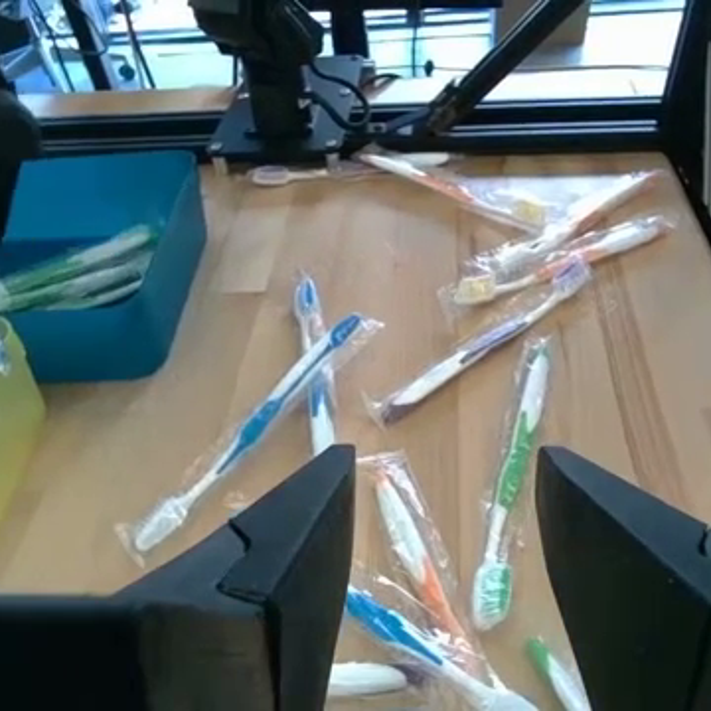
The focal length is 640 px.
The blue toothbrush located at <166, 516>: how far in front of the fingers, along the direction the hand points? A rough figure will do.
Approx. 19 centimeters.
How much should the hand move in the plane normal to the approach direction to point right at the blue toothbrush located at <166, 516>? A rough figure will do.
It's 13 centimeters to the left and 14 centimeters down in the gripper's frame.
